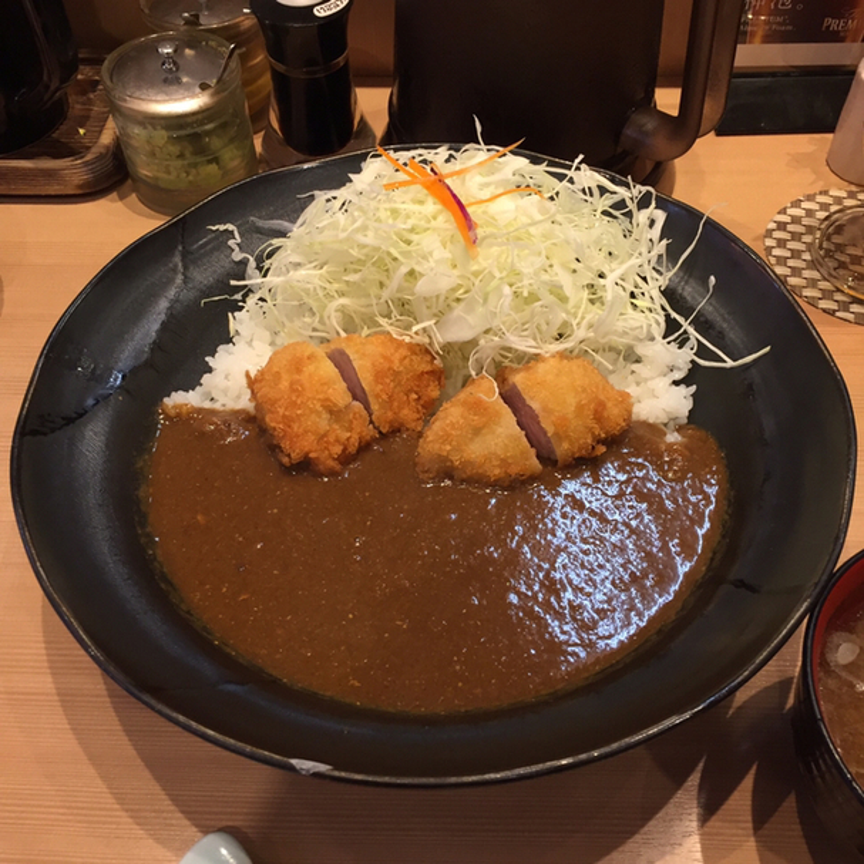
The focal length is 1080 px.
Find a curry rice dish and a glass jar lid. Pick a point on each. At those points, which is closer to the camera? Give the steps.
Curry rice dish: at (430, 524), depth ≈ 39.0 cm
Glass jar lid: at (170, 71), depth ≈ 46.3 cm
Compare the depths: 39.0 < 46.3
Answer: curry rice dish
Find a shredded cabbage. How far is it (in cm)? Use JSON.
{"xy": [497, 289], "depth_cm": 42.2}
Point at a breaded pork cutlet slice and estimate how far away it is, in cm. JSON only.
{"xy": [565, 406], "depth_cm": 40.3}
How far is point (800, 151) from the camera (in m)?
0.524
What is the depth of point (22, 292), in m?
0.476
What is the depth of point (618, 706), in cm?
33.4
